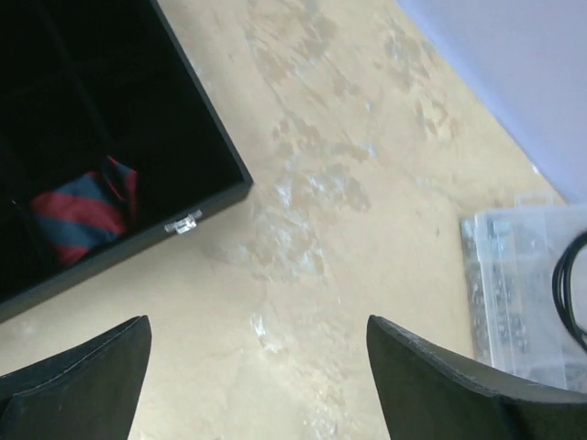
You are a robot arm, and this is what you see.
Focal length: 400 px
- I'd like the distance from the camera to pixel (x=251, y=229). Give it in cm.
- roughly 39.2 cm
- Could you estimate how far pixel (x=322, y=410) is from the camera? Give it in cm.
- roughly 38.4 cm
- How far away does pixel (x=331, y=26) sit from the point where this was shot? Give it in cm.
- roughly 43.7 cm
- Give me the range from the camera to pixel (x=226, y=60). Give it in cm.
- roughly 40.9 cm
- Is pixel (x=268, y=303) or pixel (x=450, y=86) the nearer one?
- pixel (x=268, y=303)
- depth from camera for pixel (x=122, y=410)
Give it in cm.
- roughly 11.1 cm
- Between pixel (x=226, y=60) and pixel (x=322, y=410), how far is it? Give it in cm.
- roughly 36.3 cm
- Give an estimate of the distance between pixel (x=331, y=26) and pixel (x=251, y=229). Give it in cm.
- roughly 23.9 cm
